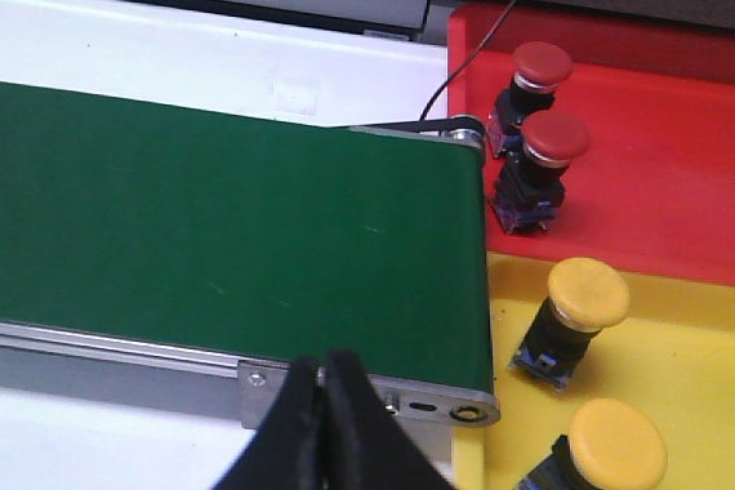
Operator: Would turning the camera to the right make the red plastic tray at (647, 208) drift toward the edge of the frame?
Robot: no
Operator: Would cropping away the left half of this picture keep the part of the red plastic tray at (647, 208) in view?
Robot: yes
